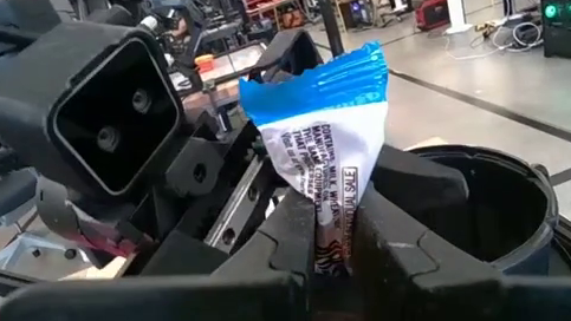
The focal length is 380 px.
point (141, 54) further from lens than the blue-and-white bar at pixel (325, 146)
Yes
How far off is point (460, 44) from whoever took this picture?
Around 3.986 m
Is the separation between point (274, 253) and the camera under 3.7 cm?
No
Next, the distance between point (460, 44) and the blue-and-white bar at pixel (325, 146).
Around 4.495 m
